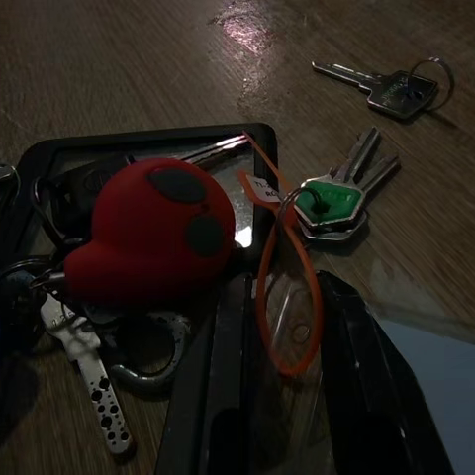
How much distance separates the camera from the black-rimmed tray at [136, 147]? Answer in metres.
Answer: 0.165 metres
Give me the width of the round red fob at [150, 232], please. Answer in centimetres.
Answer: 3.9 centimetres
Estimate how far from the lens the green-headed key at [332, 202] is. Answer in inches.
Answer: 5.2 inches
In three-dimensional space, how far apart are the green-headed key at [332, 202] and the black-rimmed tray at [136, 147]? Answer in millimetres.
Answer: 86 millimetres
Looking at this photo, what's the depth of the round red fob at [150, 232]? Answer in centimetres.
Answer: 10.4 centimetres
